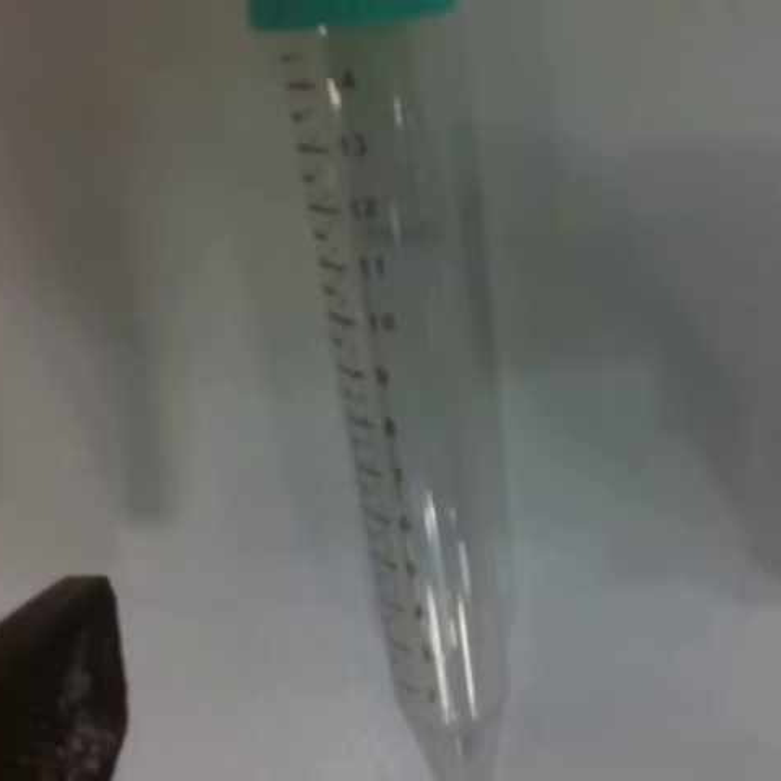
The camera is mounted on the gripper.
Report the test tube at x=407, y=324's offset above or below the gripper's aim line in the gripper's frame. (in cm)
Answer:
up: 3.3 cm
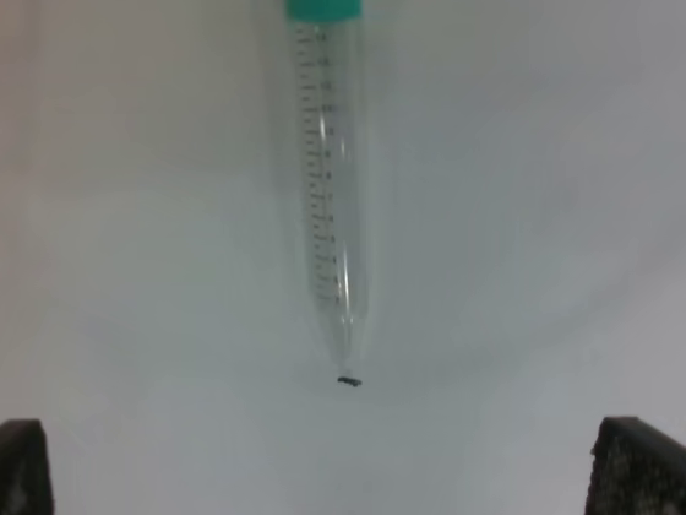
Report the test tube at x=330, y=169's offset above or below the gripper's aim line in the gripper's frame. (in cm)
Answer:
up: 1.8 cm
